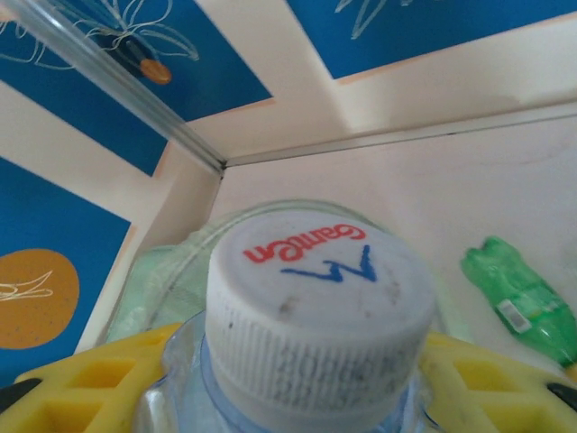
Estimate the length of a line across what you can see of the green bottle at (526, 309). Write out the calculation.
Real size ≈ 6.0 cm
Edges: (507, 328), (550, 288)
Apparent size = √((550 − 507)² + (328 − 288)²) = 59 px
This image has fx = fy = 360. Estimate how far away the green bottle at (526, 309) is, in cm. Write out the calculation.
Distance from the camera = focal length × real size / apparent size = 360 × 6.0 / 59 = 36.6 cm
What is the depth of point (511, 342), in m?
0.40
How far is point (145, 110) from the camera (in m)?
0.74
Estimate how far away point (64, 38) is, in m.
0.60
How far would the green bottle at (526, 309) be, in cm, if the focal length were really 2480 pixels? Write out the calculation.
Distance from the camera = focal length × real size / apparent size = 2480 × 6.0 / 59 = 252.2 cm
